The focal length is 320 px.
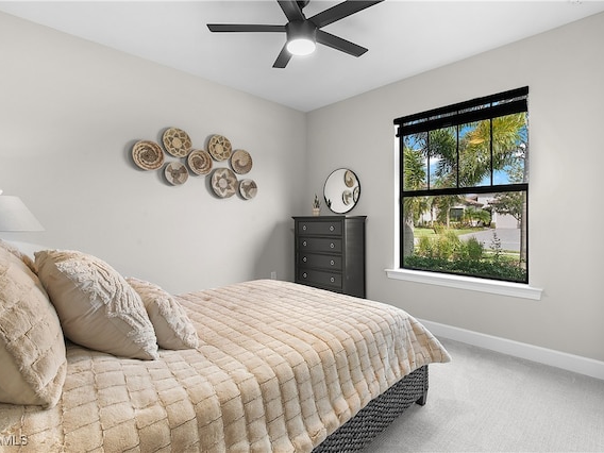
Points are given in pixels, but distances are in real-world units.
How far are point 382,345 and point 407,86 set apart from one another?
9.19 ft

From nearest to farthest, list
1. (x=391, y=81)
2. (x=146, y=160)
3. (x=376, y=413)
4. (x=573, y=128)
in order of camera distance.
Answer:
(x=376, y=413), (x=573, y=128), (x=146, y=160), (x=391, y=81)

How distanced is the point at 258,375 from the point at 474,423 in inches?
56.3

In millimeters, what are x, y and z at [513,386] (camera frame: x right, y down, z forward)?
(1443, 1097, 2260)

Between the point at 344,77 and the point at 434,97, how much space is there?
36.5 inches

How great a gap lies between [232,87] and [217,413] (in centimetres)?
344

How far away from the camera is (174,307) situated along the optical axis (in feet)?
4.62

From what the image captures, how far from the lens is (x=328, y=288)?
3.76 metres

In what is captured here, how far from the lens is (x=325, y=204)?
13.9ft

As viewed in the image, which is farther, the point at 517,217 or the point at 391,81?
the point at 391,81

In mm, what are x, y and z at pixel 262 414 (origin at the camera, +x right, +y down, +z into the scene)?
(-137, 637, 1099)

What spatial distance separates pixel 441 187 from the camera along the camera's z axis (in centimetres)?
334

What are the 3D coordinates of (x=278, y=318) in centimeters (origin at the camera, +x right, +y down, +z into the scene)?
(-13, 48, 169)

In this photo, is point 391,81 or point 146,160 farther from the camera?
point 391,81

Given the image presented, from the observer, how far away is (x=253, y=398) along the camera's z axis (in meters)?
1.09

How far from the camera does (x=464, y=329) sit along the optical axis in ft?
10.1

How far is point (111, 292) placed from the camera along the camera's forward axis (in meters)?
1.14

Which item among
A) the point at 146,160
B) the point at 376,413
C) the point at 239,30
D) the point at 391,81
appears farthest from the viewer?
the point at 391,81

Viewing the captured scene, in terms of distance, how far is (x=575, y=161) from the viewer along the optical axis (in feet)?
8.18

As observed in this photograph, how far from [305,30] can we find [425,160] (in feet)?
6.46

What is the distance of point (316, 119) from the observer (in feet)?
14.3

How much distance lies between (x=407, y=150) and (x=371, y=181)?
50 centimetres

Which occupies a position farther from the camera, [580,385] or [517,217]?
[517,217]
